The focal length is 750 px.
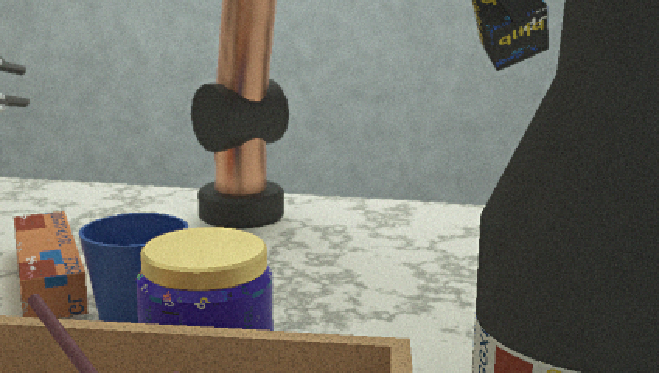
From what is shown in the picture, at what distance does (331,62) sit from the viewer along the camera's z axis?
2.844 meters

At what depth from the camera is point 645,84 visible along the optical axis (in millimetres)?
235

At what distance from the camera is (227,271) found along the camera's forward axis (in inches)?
17.64

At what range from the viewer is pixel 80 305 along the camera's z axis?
61.3cm

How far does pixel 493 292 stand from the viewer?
0.256m

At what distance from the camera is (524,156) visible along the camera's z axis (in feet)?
0.823

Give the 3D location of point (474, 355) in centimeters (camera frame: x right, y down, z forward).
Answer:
(5.2, 6.0, 27.6)

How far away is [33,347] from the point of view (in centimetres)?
43.0

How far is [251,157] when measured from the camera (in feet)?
2.765

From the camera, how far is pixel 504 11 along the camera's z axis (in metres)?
0.551

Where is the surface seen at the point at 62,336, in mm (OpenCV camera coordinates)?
(-128, 72, 355)
